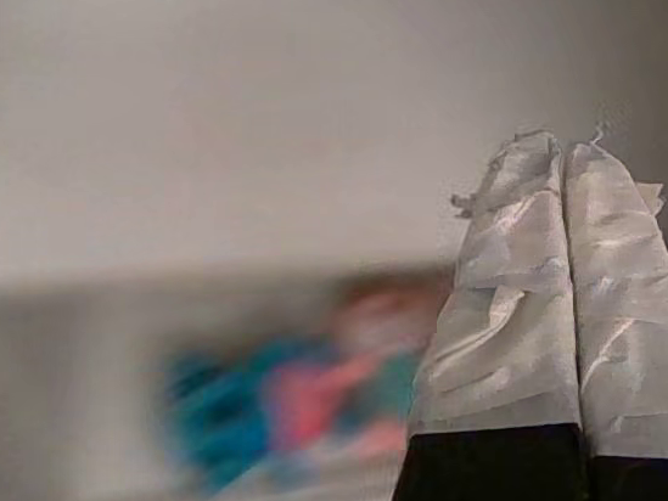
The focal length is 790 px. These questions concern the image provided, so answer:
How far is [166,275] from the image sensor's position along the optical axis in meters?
0.45

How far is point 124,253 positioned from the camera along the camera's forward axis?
1.498ft

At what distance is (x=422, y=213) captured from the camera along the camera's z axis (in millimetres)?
484

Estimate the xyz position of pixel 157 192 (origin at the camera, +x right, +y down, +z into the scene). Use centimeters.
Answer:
(-9.4, -3.3, 46.0)

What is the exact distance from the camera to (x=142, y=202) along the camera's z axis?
46.1cm

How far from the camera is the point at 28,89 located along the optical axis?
1.532 feet

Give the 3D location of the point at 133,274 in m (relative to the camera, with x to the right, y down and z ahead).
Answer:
(-0.104, 0.012, 0.449)

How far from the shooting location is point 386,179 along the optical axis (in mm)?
460

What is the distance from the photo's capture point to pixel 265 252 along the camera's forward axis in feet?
1.48

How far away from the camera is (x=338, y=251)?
0.46 m

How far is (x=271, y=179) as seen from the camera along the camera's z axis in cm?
45.6
